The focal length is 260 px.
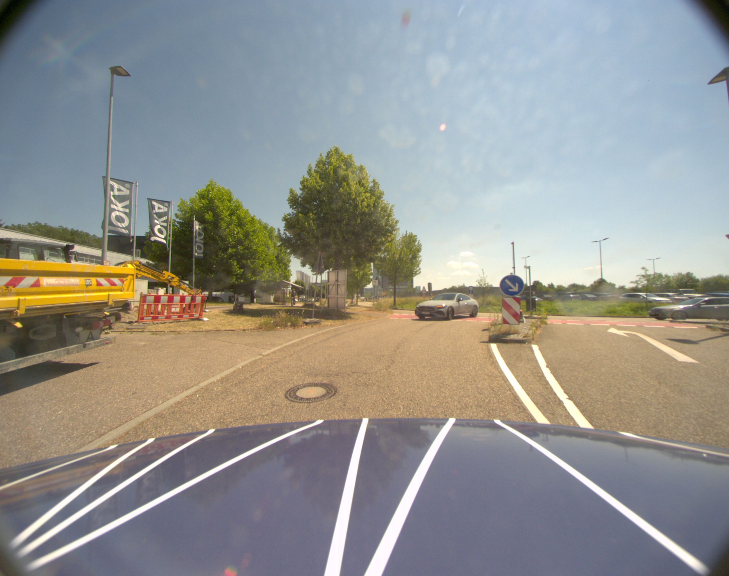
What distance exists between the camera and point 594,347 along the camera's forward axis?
751cm

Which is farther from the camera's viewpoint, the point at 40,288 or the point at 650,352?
the point at 650,352

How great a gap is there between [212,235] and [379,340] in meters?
18.9

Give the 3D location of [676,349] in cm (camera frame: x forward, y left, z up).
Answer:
(724, -878, -166)

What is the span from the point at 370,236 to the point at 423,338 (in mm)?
6341

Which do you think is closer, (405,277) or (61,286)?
(61,286)

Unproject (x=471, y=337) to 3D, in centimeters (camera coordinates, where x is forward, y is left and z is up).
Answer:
(935, -387, -172)

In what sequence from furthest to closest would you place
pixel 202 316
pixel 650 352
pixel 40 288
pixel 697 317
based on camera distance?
pixel 697 317
pixel 202 316
pixel 650 352
pixel 40 288

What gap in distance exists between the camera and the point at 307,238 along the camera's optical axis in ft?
43.4

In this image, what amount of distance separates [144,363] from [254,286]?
900 inches

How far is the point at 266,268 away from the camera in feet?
84.0

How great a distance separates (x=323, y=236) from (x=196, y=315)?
6986mm

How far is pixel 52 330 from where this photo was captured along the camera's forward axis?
4178 mm

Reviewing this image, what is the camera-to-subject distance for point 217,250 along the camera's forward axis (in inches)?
831

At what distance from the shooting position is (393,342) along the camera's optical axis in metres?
8.50

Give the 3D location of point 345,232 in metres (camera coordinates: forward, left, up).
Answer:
(13.55, 1.10, 3.11)

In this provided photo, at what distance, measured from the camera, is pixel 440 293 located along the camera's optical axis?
48.2 metres

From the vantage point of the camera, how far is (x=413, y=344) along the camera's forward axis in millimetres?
8161

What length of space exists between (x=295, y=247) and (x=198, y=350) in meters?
9.94

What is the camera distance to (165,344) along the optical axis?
23.1 ft

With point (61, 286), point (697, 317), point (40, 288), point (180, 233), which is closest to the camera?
point (40, 288)

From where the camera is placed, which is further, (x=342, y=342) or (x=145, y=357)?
(x=342, y=342)

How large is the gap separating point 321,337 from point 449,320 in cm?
690
